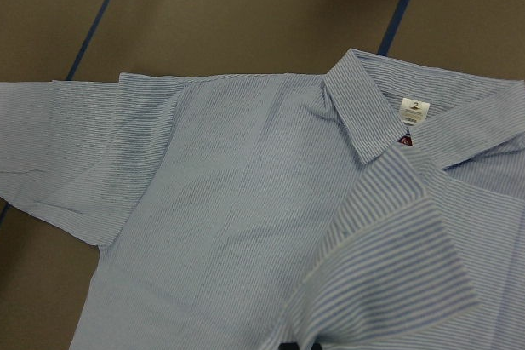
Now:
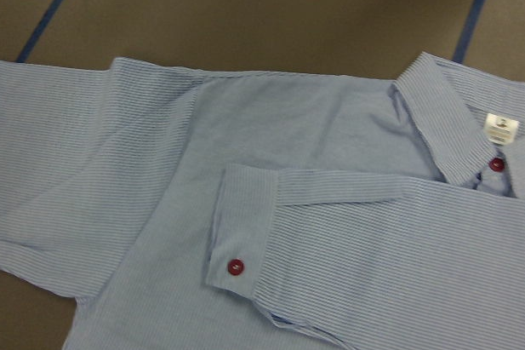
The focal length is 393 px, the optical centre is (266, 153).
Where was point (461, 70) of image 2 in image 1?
[381, 61]
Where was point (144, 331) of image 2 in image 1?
[140, 268]
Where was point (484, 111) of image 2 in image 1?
[400, 97]
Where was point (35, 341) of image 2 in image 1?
[76, 274]
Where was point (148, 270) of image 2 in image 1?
[143, 227]
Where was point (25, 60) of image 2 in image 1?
[69, 79]
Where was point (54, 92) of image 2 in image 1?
[87, 101]
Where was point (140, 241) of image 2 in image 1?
[139, 206]
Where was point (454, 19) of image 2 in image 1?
[382, 16]
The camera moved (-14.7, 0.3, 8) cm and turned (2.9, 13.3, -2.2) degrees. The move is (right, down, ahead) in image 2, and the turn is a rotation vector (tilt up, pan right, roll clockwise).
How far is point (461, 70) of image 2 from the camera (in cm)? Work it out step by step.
Match in image 1: (381, 61)
Lens distortion: small
Without the rotation = (381, 61) rotated by (-2.9, -13.3, 2.2) degrees = (289, 88)
Parallax in x = 289 − 461 = -172 px
Pixels from centre = 289 − 266 = 23 px
Depth = (focal length × move right − pixels from centre × move ahead) / parallax = (393 × (-14.7) − 23 × 8) / (-172) = (-5777.1 − 184) / (-172) = -5961.1 / (-172) = 34.7 cm
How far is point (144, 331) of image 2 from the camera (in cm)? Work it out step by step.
Match in image 1: (140, 268)
Lens distortion: small
Without the rotation = (140, 268) rotated by (-2.9, -13.3, 2.2) degrees = (20, 297)
Parallax in x = 20 − 144 = -124 px
Pixels from centre = 20 − 266 = -246 px
Depth = (focal length × move right − pixels from centre × move ahead) / parallax = (393 × (-14.7) − (-246) × 8) / (-124) = (-5777.1 − (-1968)) / (-124) = -3809.1 / (-124) = 30.7 cm
